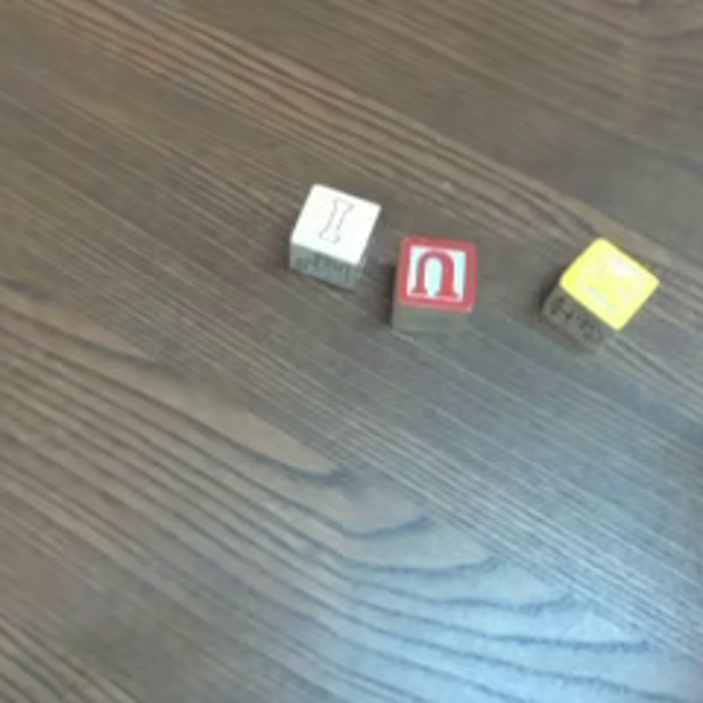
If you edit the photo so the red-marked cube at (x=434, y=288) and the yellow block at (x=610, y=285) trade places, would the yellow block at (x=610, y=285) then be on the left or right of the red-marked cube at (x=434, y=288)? left
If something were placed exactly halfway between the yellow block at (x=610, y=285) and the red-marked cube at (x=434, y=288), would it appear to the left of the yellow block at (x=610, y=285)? yes
